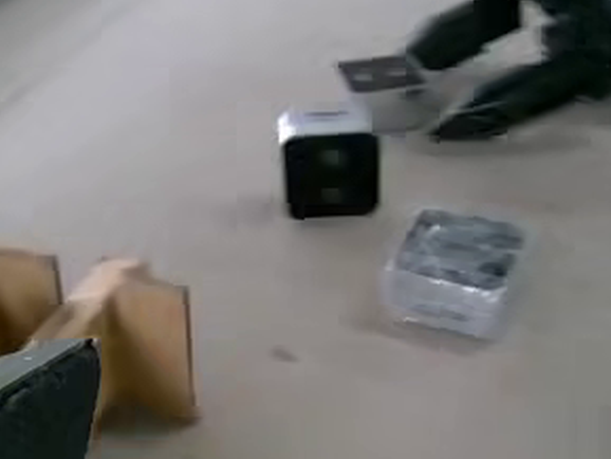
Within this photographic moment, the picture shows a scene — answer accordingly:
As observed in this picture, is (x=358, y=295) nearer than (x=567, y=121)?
Yes

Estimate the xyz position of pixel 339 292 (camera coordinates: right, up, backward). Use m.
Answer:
(0.012, -0.023, -0.290)

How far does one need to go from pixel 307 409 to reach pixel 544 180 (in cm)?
15.9

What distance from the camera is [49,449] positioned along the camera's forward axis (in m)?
0.08

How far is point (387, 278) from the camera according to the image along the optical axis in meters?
0.28

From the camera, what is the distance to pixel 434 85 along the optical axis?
419mm

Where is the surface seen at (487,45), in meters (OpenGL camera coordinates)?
(0.089, 0.089, -0.420)

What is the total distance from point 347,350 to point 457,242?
5.4cm

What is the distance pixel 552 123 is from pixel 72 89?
0.795ft

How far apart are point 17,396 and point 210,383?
0.587 feet

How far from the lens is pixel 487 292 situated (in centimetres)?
26.2

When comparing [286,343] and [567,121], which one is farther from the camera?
[567,121]

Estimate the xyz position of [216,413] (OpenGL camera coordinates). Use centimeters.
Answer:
(-2.6, -5.4, -24.0)

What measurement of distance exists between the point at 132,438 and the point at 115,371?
2.2 centimetres

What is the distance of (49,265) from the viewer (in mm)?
247

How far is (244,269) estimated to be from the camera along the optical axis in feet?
0.99

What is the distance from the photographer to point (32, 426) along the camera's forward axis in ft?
0.26

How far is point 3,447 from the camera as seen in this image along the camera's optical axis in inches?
2.80

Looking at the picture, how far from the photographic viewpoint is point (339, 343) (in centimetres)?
26.6

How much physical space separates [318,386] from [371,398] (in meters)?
0.02
